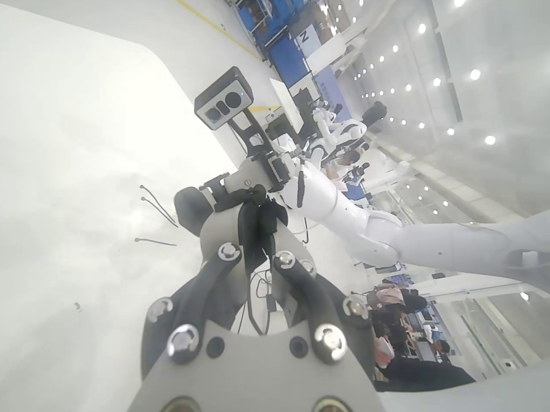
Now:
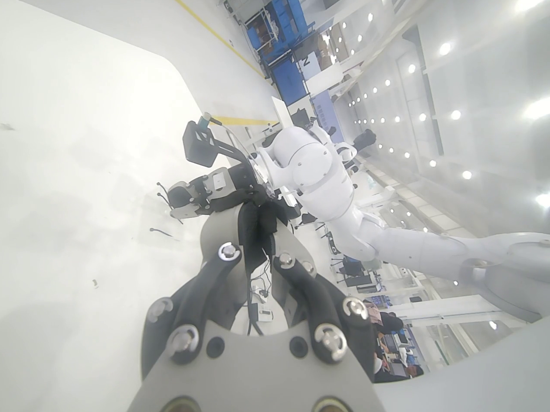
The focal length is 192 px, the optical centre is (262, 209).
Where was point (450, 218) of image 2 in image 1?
[473, 189]
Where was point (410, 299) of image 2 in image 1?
[433, 276]
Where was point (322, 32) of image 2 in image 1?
[319, 1]
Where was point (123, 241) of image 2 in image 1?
[117, 251]
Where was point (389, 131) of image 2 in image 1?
[400, 102]
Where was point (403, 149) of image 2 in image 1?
[416, 120]
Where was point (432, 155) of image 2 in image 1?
[450, 122]
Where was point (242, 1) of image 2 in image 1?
out of view
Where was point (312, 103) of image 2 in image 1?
[315, 81]
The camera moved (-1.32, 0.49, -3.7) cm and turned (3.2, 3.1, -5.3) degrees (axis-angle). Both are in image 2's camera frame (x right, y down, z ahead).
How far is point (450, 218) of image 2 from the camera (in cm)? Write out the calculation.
In image 1: (473, 189)
Lens distortion: small
With the camera's turn undone = (473, 189) rotated by (-3.2, -3.1, 5.3) degrees = (451, 219)
Shift in x = 451 − 450 = 1 px, too small to triangulate
Depth by eye ≈ 473.8 cm
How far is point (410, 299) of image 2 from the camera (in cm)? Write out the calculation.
In image 1: (433, 276)
Lens distortion: small
With the camera's turn undone = (433, 276) rotated by (-3.2, -3.1, 5.3) degrees = (412, 300)
Shift in x = 412 − 410 = 2 px, too small to triangulate
Depth by eye ≈ 441.2 cm
